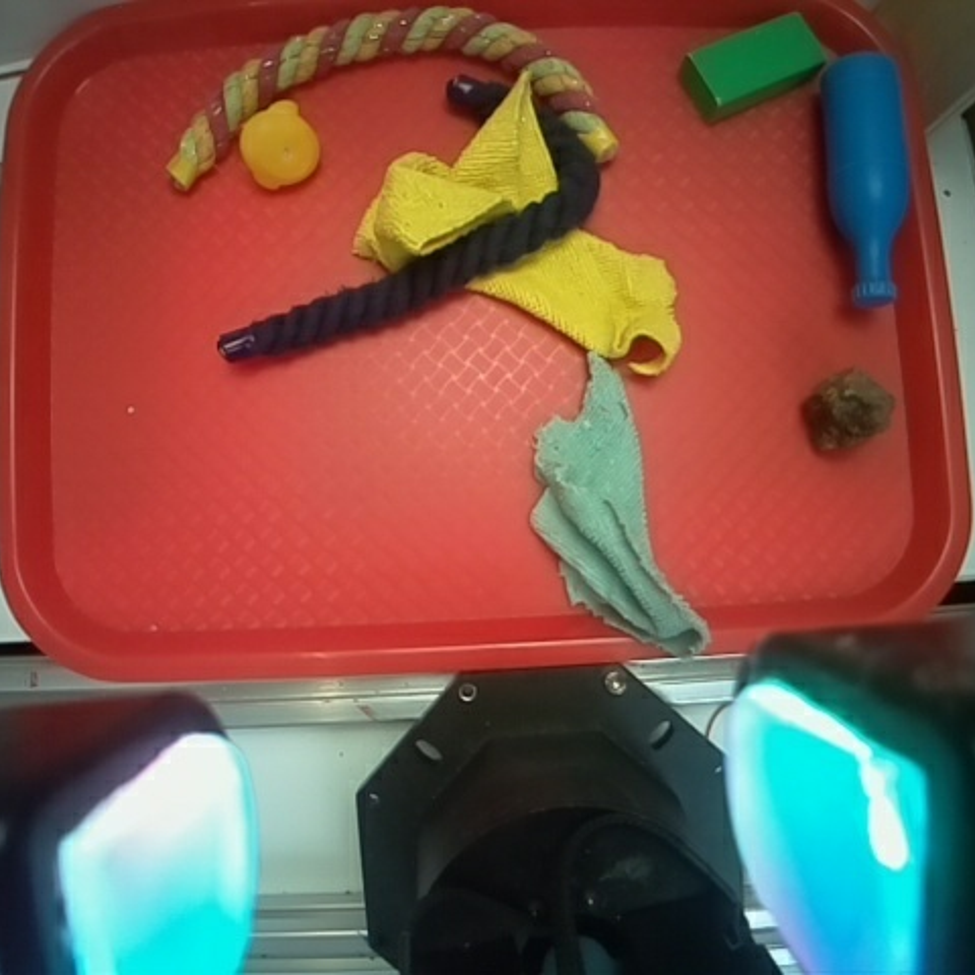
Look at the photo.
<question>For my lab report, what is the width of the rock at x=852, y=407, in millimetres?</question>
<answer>roughly 36 millimetres</answer>
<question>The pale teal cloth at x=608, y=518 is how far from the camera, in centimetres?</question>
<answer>Maybe 25.2 centimetres.</answer>
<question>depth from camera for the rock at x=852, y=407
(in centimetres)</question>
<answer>Maybe 26.1 centimetres.</answer>
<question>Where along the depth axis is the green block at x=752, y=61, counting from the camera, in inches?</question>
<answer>That's 11.3 inches.</answer>
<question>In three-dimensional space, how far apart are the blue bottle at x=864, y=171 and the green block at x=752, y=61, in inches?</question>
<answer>~2.8 inches</answer>
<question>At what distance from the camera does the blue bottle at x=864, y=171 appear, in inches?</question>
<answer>10.6 inches or so.</answer>
